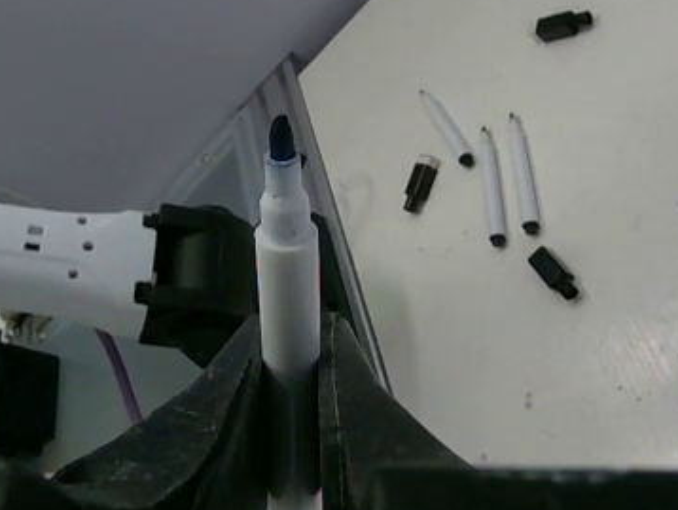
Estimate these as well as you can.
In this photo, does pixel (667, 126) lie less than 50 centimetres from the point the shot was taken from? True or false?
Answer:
True
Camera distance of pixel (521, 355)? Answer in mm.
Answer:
It's about 414 millimetres away.
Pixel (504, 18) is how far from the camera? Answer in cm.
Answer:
Close to 51.0 centimetres.
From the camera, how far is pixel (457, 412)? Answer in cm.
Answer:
Looks like 43.3 centimetres.
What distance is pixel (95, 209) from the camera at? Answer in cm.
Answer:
Somewhere near 79.2 centimetres.
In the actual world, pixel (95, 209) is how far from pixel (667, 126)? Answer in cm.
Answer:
roughly 59.0 centimetres
